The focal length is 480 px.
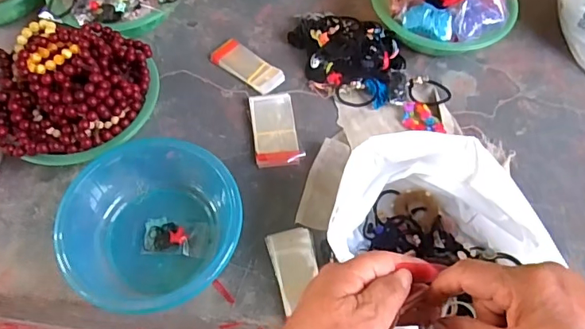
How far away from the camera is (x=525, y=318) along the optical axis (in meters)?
0.27

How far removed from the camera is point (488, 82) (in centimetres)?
82.2

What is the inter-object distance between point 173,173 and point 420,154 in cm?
35.2

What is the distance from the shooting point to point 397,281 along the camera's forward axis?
31.1cm

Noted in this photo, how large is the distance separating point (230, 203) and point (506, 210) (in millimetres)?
325

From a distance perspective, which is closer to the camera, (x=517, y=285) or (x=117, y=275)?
(x=517, y=285)

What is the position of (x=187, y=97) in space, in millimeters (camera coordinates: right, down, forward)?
(-173, -111, 783)

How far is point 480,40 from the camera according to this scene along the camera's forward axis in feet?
2.59

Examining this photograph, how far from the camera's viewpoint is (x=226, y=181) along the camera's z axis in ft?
2.06

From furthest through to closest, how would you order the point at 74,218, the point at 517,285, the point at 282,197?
1. the point at 282,197
2. the point at 74,218
3. the point at 517,285

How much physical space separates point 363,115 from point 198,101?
0.879ft

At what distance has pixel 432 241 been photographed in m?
0.66

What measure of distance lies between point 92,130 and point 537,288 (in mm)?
560

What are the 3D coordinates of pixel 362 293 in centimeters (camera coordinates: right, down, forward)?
(4.0, 7.5, 29.0)

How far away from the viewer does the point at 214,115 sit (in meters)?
0.77

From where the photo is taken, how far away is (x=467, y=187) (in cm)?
59.1

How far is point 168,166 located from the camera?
717 millimetres

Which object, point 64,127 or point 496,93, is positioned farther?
point 496,93

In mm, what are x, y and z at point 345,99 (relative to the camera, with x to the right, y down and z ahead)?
(85, -106, 785)

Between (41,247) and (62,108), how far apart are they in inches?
7.67

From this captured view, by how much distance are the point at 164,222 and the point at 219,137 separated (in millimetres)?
159

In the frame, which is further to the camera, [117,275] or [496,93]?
[496,93]

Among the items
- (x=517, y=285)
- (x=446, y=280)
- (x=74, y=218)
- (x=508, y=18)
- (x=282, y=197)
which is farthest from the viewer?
(x=508, y=18)
